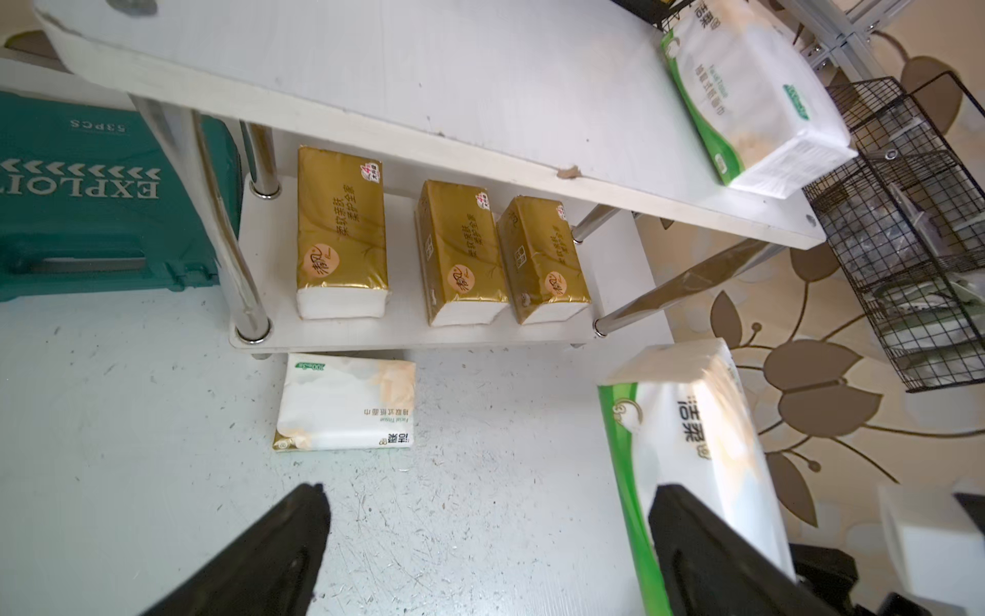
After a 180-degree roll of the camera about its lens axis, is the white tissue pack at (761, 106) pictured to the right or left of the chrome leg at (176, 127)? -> left
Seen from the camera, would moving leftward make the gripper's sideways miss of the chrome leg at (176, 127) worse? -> no
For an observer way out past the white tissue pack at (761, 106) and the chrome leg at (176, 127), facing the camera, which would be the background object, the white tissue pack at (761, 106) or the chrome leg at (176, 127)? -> the chrome leg
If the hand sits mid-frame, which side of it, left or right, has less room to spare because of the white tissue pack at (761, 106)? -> right
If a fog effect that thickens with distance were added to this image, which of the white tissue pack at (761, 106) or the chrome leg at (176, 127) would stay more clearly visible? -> the chrome leg
